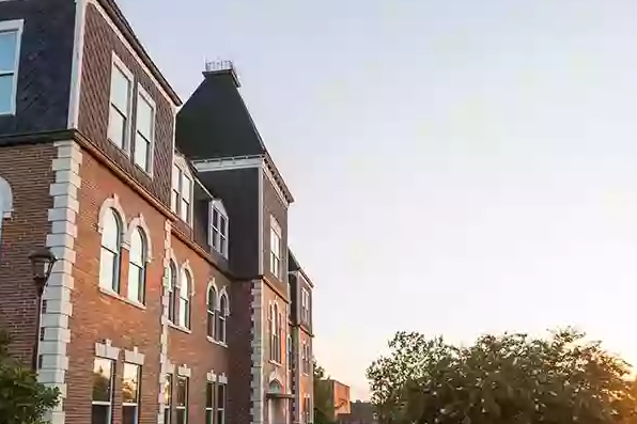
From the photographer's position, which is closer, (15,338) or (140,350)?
(15,338)

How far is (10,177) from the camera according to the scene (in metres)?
14.5

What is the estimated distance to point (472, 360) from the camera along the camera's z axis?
85.6 feet

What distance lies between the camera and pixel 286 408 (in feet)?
109

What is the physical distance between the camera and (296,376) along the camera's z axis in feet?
120

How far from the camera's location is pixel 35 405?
10949mm

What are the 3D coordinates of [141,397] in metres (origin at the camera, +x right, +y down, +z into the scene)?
(-4.43, 4.68, 17.31)

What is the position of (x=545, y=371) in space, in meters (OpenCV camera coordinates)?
(8.54, 6.01, 25.94)

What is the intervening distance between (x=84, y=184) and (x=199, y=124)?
17.4 metres

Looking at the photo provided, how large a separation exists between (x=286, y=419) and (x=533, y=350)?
1236 centimetres

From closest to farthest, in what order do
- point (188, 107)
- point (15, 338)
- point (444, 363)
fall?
point (15, 338) < point (444, 363) < point (188, 107)

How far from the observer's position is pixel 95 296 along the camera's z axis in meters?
15.1

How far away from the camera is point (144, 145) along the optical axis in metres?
18.7

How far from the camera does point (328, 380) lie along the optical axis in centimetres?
7374

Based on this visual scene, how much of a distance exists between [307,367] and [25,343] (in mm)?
28097

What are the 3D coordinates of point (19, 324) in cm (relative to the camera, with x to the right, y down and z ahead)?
(-584, 221, 1359)

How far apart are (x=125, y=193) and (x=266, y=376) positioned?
13.9 metres

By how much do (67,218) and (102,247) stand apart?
1.83 meters

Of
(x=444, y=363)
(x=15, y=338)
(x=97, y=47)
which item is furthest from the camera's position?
(x=444, y=363)

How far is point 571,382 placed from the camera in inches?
1015

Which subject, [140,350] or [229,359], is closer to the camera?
[140,350]

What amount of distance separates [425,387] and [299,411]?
11.6m

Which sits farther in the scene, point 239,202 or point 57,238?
point 239,202
